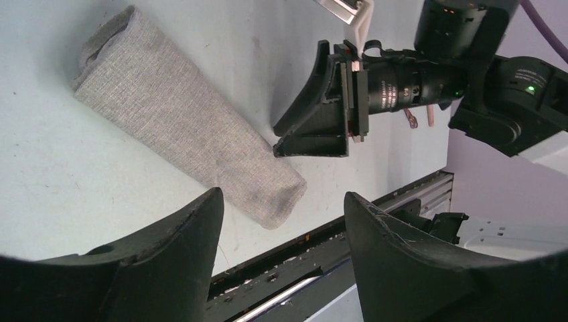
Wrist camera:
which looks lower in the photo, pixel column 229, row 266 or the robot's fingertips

pixel column 229, row 266

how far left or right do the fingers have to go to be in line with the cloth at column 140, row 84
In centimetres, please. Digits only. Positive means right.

-11.8

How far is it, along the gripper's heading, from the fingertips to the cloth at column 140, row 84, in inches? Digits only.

4.7

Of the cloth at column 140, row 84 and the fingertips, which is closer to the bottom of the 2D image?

the fingertips

